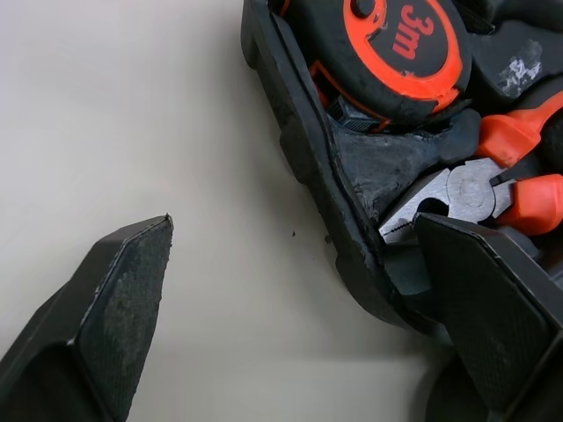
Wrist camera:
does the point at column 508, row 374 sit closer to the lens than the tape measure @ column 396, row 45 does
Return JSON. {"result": true}
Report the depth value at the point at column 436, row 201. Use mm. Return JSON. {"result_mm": 111}
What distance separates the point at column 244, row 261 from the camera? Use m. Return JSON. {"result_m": 0.111}
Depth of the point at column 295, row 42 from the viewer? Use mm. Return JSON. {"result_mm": 103}
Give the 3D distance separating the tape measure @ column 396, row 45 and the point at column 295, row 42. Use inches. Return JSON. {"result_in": 1.3}
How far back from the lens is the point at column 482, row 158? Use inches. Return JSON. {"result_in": 4.8}
